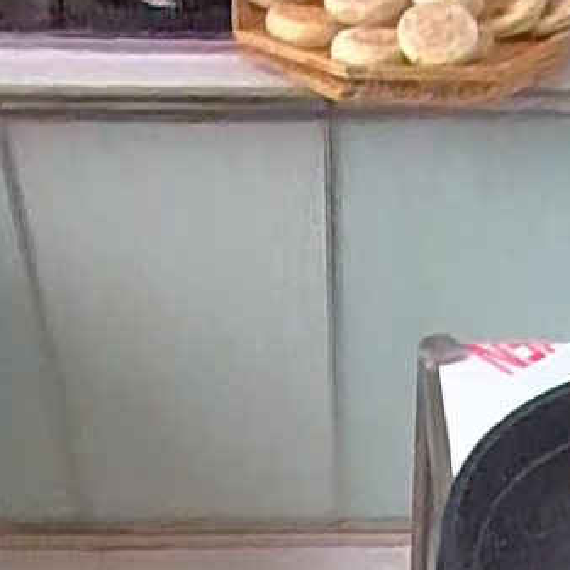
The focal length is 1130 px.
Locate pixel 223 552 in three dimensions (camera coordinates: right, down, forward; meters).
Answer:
(-0.100, 0.429, 1.807)

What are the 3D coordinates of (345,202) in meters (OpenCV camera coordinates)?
(0.078, -0.105, 1.473)

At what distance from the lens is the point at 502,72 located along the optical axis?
1238mm

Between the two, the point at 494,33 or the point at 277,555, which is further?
the point at 277,555

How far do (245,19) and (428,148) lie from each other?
0.265m

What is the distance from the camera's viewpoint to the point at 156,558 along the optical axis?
5.936ft

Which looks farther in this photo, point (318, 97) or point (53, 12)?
point (53, 12)

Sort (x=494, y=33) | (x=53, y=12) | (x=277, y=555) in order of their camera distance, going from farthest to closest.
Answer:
(x=277, y=555), (x=53, y=12), (x=494, y=33)

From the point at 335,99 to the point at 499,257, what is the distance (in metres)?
0.424

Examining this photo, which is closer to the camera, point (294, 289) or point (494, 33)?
point (494, 33)

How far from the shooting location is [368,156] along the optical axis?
1395 mm

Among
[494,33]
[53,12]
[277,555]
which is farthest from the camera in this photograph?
[277,555]

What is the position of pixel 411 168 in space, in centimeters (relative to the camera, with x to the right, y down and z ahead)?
(15.8, -14.4, 142.7)

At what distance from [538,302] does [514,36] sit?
491 mm

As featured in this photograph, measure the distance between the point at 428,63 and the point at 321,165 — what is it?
0.252 m

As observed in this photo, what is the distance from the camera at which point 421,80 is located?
1226 millimetres

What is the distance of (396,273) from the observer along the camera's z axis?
62.91 inches

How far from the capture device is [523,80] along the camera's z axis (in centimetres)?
126.3

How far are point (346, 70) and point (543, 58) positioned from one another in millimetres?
256

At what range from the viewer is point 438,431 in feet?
2.895

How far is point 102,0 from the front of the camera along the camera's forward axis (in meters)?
1.525

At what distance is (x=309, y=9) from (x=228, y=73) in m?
0.117

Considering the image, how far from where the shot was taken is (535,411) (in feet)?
2.235
